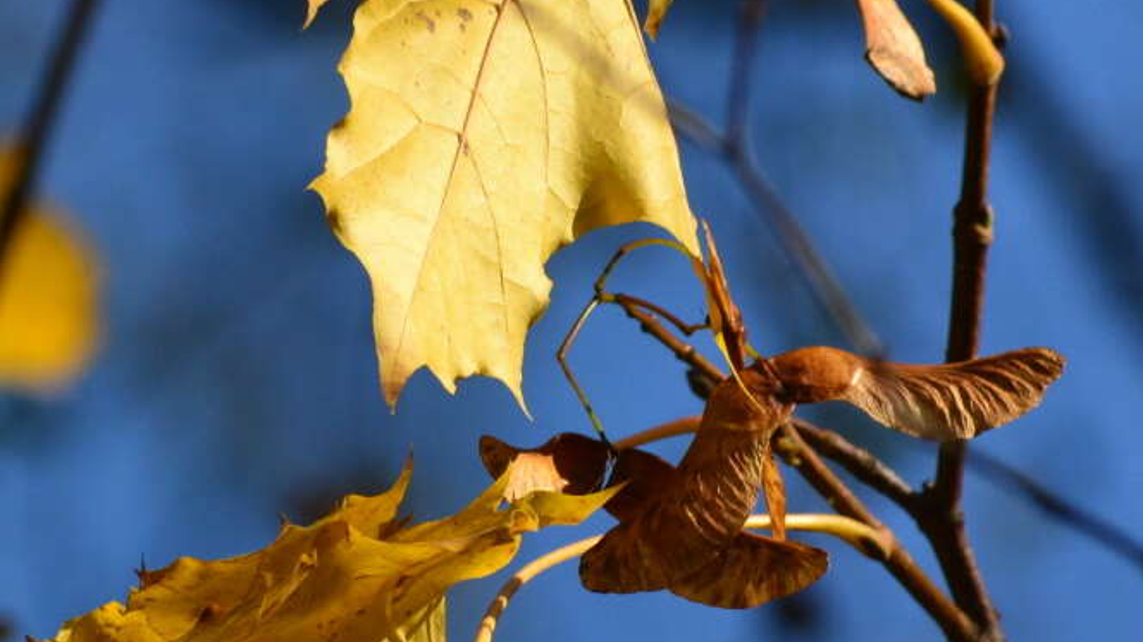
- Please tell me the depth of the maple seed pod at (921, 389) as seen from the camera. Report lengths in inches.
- around 9.5 in
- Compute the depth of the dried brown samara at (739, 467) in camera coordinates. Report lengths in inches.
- around 9.3 in
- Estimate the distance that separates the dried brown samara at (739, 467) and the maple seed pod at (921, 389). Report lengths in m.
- around 0.018 m
